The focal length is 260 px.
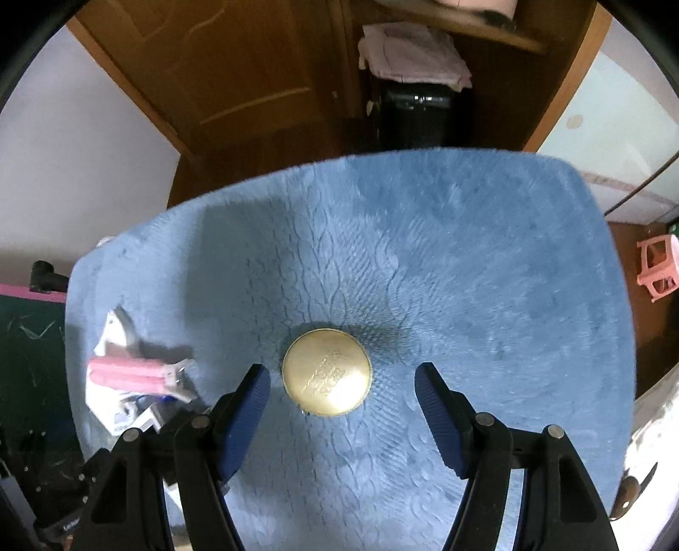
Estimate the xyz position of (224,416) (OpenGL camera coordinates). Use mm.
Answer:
(-40, -39, -75)

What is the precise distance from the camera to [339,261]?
0.563ft

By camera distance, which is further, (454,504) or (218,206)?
(218,206)

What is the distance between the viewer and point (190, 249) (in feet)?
0.619

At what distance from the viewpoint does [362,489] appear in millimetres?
143

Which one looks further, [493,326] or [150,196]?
[150,196]

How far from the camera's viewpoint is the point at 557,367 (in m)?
0.140

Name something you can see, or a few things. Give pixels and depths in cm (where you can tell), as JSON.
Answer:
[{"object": "round gold tin", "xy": [327, 373], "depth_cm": 14.4}, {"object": "pink stool", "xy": [658, 267]}, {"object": "pink roller", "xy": [127, 377], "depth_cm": 14.1}, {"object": "wooden door", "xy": [238, 81]}]

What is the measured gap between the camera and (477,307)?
0.156 m

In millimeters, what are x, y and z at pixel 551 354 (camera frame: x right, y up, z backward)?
(151, -40, -142)

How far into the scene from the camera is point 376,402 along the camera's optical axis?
153 millimetres

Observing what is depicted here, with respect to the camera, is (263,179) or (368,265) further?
(263,179)

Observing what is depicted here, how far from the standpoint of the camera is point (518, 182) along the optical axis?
0.548 feet

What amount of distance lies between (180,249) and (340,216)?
139mm

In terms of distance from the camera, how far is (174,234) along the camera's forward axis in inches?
7.65

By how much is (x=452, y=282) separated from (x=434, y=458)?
11.7 centimetres

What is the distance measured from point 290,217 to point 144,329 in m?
0.163

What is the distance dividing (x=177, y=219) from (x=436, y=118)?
73.3 cm
